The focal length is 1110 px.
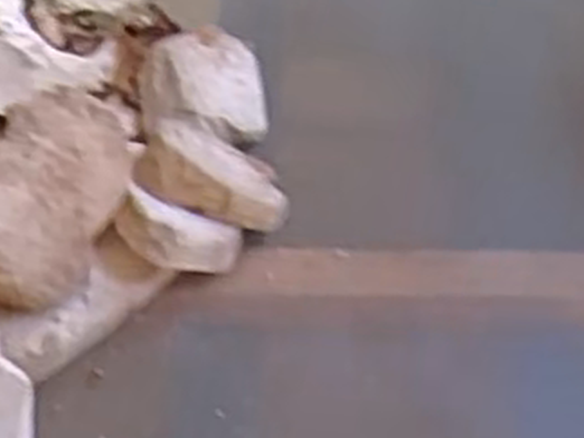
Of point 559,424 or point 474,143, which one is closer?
point 559,424

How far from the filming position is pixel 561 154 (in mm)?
594

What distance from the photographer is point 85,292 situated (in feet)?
1.41

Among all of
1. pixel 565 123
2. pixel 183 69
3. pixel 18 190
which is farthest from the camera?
pixel 565 123

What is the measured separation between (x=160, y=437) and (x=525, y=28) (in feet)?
1.02

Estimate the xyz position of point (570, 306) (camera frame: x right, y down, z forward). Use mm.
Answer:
(112, 35, 442)

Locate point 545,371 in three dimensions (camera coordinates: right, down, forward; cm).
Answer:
(9.8, 5.9, 42.8)

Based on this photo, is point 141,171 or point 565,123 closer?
point 141,171

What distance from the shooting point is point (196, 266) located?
42.8 cm

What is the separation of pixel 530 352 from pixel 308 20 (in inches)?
10.01

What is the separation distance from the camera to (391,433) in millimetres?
415

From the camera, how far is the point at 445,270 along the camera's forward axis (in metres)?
0.45

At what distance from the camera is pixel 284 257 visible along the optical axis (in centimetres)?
45.6

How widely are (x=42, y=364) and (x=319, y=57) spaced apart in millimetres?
263

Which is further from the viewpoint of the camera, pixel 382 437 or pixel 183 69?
pixel 183 69

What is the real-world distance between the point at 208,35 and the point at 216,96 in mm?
32

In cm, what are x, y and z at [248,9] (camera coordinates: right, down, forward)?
(-2.4, -11.5, 61.4)

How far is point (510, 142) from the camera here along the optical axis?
0.60 m

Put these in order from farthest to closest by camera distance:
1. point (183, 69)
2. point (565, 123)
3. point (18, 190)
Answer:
point (565, 123), point (183, 69), point (18, 190)

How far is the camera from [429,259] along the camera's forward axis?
1.486 ft

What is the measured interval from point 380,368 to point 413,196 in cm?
20.3

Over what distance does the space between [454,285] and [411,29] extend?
0.20 m

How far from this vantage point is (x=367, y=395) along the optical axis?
0.42 metres
